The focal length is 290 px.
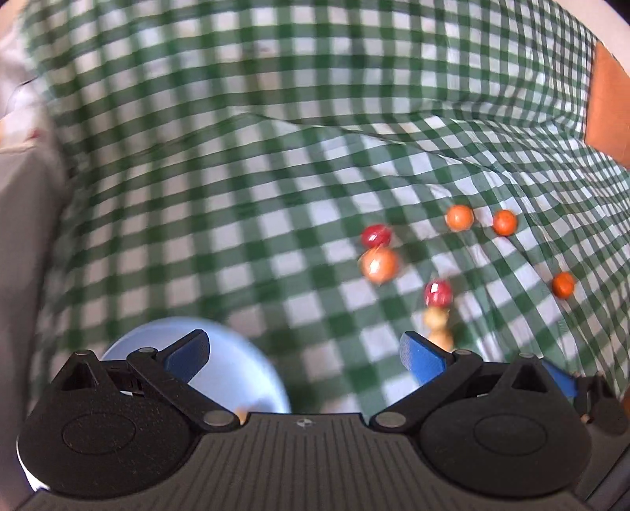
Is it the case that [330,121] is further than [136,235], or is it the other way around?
[330,121]

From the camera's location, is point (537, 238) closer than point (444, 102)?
Yes

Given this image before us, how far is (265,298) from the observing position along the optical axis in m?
0.297

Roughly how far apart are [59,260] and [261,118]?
35.9cm

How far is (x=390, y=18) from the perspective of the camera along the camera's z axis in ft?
1.174

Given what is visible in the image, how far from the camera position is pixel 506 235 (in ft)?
1.165

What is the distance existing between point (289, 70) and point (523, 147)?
0.504m

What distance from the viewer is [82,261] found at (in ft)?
0.989

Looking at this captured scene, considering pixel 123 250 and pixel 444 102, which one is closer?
pixel 123 250

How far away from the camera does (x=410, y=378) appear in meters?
0.252

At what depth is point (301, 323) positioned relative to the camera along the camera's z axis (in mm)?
284

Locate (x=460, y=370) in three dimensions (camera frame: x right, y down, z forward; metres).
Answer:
(0.048, 0.034, 0.079)

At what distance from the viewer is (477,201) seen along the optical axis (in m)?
0.384

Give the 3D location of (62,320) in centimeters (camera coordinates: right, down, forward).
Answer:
(-29.4, 7.0, 25.6)

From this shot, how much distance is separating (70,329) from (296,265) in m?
0.282

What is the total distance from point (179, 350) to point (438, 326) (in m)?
0.245

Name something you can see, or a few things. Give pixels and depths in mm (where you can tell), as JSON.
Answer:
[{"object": "tan fruit", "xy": [437, 320], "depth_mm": 268}, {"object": "grey covered armrest", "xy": [23, 219]}]

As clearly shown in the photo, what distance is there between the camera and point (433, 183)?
0.404 metres
